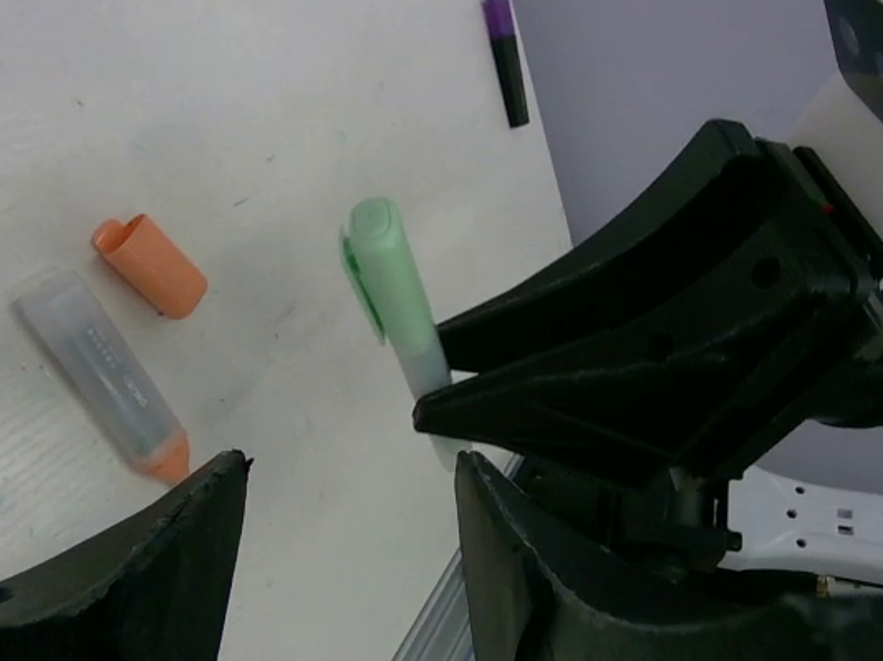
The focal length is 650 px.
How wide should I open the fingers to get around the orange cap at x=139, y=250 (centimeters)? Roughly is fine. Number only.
2

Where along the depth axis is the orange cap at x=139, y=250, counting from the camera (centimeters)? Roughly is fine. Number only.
24

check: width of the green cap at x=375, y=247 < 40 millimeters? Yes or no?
Yes.

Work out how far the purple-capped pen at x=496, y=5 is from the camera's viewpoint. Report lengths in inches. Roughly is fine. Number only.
20

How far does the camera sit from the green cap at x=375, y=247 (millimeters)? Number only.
166

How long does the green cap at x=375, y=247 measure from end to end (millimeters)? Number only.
46

